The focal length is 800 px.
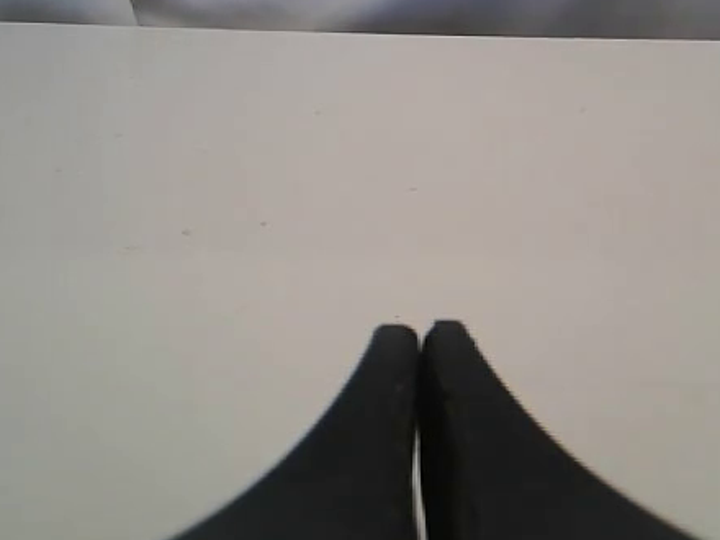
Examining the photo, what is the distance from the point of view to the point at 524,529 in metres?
0.065

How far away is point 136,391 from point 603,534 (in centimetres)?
32.7

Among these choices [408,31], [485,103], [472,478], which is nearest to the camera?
[472,478]

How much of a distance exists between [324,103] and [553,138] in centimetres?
16.7

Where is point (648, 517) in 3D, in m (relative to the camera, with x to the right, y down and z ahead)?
(0.024, 0.021, 0.068)

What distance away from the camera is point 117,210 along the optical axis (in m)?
0.481

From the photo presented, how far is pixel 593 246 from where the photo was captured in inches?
16.95

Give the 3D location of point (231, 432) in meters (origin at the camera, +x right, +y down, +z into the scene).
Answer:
(-0.053, 0.067, 0.347)

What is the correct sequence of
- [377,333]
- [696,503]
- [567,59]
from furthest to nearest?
[567,59], [377,333], [696,503]

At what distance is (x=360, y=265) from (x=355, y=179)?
85 mm

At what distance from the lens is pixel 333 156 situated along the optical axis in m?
0.519

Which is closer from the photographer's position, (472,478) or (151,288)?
(472,478)

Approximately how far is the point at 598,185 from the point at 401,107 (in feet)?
0.524

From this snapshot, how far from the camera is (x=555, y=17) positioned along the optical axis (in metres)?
0.801

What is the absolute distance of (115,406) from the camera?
1.189 ft

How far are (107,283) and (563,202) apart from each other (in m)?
0.256

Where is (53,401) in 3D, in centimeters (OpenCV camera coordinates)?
(-13.2, 5.6, 36.7)

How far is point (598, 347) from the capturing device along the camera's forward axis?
0.372 metres

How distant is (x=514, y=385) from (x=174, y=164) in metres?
0.273

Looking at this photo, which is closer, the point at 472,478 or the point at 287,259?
the point at 472,478

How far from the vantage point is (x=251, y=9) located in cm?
84.5

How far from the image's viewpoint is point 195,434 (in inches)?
13.69

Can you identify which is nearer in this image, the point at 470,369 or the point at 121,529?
the point at 470,369
